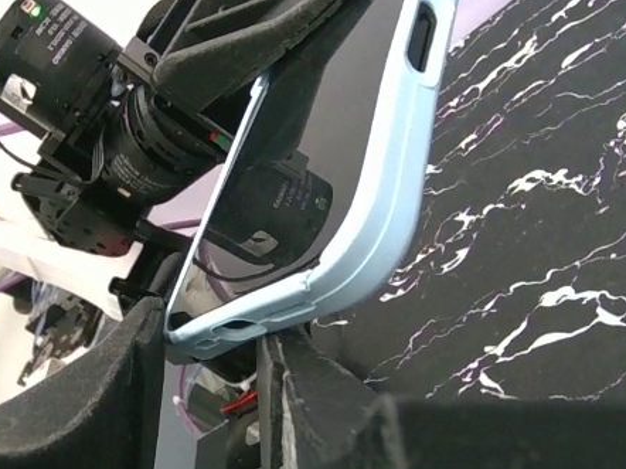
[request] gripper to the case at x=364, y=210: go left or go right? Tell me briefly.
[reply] Going by the photo, right.
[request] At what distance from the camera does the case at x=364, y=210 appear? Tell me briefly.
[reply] The camera is 9.1 centimeters from the case at x=364, y=210.
